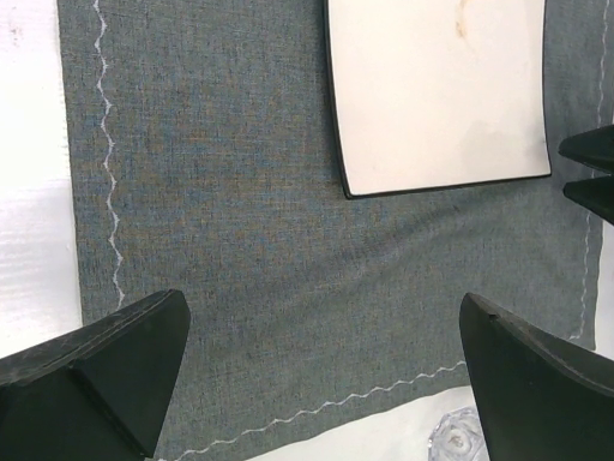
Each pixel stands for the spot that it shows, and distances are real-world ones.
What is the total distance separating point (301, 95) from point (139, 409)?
248 millimetres

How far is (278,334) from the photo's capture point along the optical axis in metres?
0.331

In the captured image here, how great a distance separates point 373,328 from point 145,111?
0.732 feet

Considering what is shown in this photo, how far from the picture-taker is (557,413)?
8.0 centimetres

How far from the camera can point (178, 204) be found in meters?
0.295

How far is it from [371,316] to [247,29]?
0.724 ft

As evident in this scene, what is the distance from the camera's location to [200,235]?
30.2 cm

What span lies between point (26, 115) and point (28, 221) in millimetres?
57

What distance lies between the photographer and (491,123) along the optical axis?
401mm

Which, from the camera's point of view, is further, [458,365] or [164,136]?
[458,365]

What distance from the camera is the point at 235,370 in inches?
12.62

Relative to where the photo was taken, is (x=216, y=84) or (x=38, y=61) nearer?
(x=38, y=61)

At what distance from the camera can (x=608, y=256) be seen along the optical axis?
49.0cm

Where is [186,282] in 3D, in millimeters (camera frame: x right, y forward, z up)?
(-76, 302, -33)

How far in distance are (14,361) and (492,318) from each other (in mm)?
105

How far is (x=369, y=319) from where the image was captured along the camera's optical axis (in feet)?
1.189

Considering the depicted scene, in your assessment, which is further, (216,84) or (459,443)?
(459,443)

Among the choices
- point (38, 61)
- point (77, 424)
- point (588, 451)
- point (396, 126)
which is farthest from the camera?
point (396, 126)

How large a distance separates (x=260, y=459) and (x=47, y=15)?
12.15 inches

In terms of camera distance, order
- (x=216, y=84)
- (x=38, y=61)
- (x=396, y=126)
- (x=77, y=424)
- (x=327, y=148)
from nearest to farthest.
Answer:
1. (x=77, y=424)
2. (x=38, y=61)
3. (x=216, y=84)
4. (x=327, y=148)
5. (x=396, y=126)

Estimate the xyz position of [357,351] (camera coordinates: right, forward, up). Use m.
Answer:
(0.040, 0.361, -0.094)

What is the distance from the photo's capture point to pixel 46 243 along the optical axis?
0.271 meters

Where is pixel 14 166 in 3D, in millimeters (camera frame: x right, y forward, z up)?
(-156, 261, 34)
